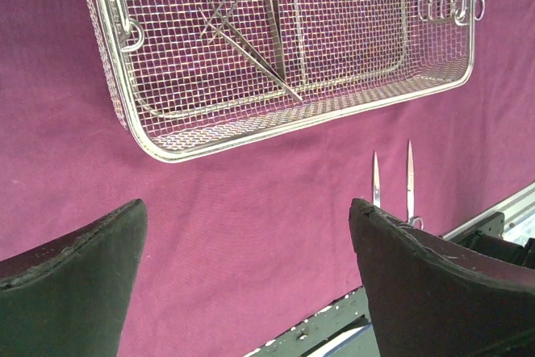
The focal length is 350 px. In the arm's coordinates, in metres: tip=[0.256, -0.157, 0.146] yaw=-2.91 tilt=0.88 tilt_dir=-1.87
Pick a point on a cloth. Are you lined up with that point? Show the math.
Cloth: pixel (27, 162)
Going straight down, the gripper lands at: (155, 165)
Gap right in the image: about -0.082 m
Gap up in the image: about 0.009 m
Image right, in the arm's axes = (cos(yaw), sin(yaw)) = (cos(-2.91), sin(-2.91)) = (-0.973, -0.230)
Image up, in the arm's axes = (-sin(yaw), cos(yaw)) = (0.230, -0.973)
Move = gap right * image right + gap up * image up = -0.082 * (-0.973, -0.230) + 0.009 * (0.230, -0.973) = (0.082, 0.010) m
Goal = tip + move = (0.256, -0.157) + (0.082, 0.010) = (0.338, -0.147) m
Distance to move = sqrt(0.082^2 + 0.010^2) = 0.083 m
Lined up (within 0.02 m)? 0.083 >= 0.02, so no
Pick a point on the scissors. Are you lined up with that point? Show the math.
Scissors: pixel (409, 167)
Going straight down, the gripper lands at: (155, 165)
Gap right in the image: about 0.317 m
Gap up in the image: about -0.031 m
Image right, in the arm's axes = (cos(yaw), sin(yaw)) = (cos(-2.91), sin(-2.91)) = (-0.973, -0.230)
Image up, in the arm's axes = (-sin(yaw), cos(yaw)) = (0.230, -0.973)
Move = gap right * image right + gap up * image up = 0.317 * (-0.973, -0.230) + (-0.031) * (0.230, -0.973) = (-0.316, -0.043) m
Goal = tip + move = (0.256, -0.157) + (-0.316, -0.043) = (-0.060, -0.200) m
Distance to move = sqrt((-0.316)^2 + (-0.043)^2) = 0.319 m
Lined up (within 0.02 m)? 0.319 >= 0.02, so no
